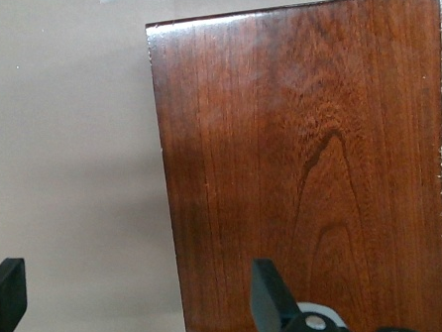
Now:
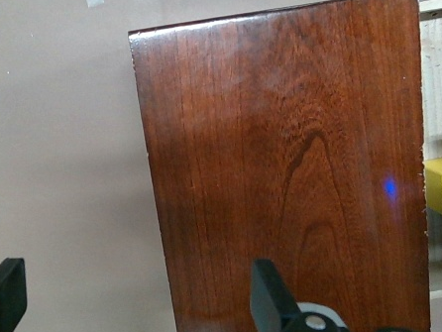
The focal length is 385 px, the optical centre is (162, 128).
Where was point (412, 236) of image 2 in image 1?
[429, 239]
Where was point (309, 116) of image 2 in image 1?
[327, 114]
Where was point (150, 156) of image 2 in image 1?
[164, 151]
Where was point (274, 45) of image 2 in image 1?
[292, 41]
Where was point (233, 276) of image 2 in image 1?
[245, 277]
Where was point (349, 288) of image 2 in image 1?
[363, 292]
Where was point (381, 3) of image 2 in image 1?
[402, 1]
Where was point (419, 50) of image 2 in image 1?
[440, 49]
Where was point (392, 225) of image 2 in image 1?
[409, 228]
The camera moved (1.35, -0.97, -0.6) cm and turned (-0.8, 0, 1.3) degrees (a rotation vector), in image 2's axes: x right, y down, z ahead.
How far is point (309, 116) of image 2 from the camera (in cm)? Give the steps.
In image 1: (327, 114)
Lens distortion: small
Corrected for the turn = (327, 114) rotated by (0.8, 0, -1.3) degrees = (327, 105)
Disparity in x = 327 - 309 = 18 px
Pixels from centre = 327 - 162 = 165 px
Depth = (focal length * move right - pixels from centre * move ahead) / disparity = (385 * 1.35 - 165 * (-0.6)) / 18 = (519.75 - (-99)) / 18 = 618.75 / 18 = 34.4 cm
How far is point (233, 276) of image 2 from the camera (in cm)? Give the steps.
In image 1: (245, 277)
Lens distortion: small
Corrected for the turn = (245, 277) rotated by (0.8, 0, -1.3) degrees = (248, 269)
Disparity in x = 248 - 233 = 15 px
Pixels from centre = 248 - 162 = 86 px
Depth = (focal length * move right - pixels from centre * move ahead) / disparity = (385 * 1.35 - 86 * (-0.6)) / 15 = (519.75 - (-51.6)) / 15 = 571.35 / 15 = 38.1 cm
